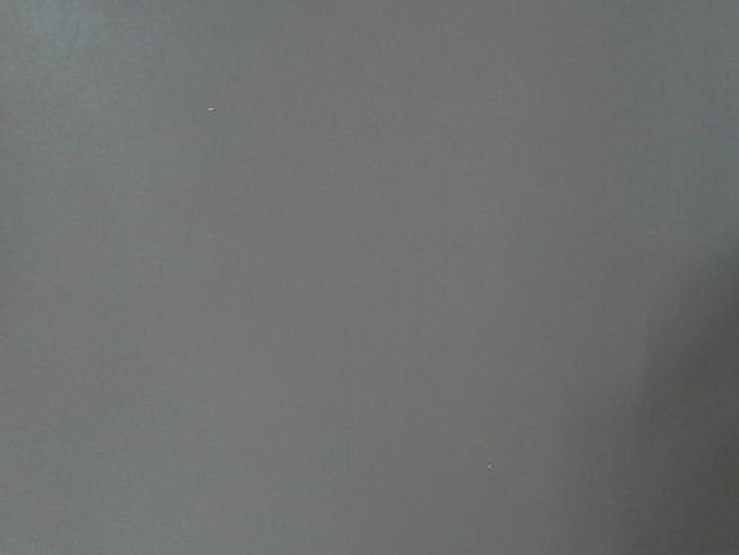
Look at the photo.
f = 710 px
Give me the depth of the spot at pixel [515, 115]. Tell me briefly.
Its depth is about 41.3 cm.

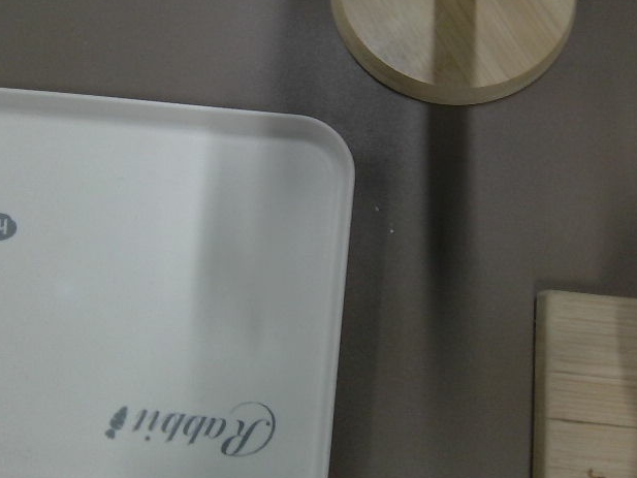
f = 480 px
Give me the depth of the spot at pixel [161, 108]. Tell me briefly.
Its depth is about 28.8 cm.

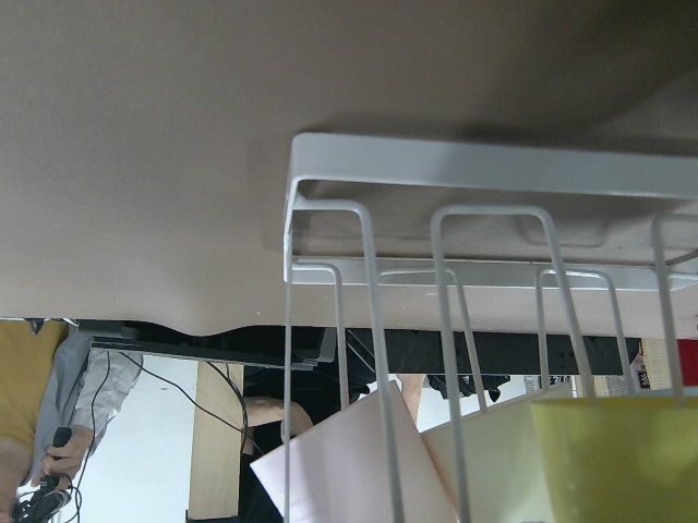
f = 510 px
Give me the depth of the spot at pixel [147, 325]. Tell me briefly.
Its depth is about 49.6 cm.

